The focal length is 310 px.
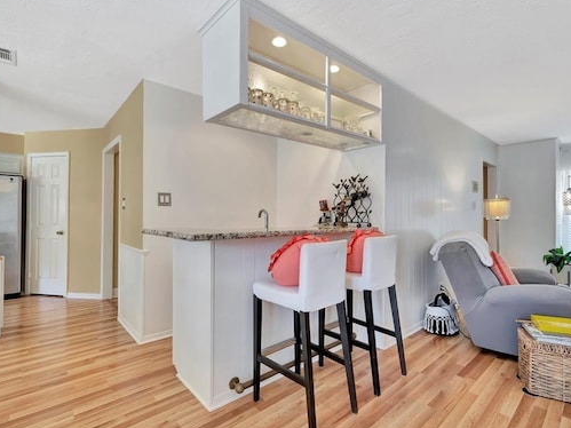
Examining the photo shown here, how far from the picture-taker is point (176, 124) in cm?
298

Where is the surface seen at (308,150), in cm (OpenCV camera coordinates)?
(25, -71, 352)

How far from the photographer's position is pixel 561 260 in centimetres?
441

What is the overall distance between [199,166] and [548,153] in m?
5.14

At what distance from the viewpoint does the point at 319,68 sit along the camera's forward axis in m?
2.34

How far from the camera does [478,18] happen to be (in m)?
1.94

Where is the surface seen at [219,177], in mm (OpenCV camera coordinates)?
(-690, -374, 3260)

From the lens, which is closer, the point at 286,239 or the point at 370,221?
the point at 286,239

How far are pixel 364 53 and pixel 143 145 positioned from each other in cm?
199

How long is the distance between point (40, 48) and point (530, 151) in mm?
6229

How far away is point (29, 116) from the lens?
12.4 feet

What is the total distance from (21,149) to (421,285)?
561cm

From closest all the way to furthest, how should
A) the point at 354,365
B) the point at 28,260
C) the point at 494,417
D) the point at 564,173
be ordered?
the point at 494,417 → the point at 354,365 → the point at 28,260 → the point at 564,173

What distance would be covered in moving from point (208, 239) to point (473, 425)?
70.0 inches

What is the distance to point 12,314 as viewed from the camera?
3.53 metres

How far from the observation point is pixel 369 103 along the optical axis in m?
2.66

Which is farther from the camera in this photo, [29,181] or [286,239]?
[29,181]

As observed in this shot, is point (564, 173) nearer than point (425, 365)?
No

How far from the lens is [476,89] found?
3.01 metres

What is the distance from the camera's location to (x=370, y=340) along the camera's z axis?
202cm

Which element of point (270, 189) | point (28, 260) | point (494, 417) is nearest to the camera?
point (494, 417)

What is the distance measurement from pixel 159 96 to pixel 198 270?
182 centimetres

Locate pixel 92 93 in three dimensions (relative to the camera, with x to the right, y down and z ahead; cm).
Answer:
(-193, -120, 313)
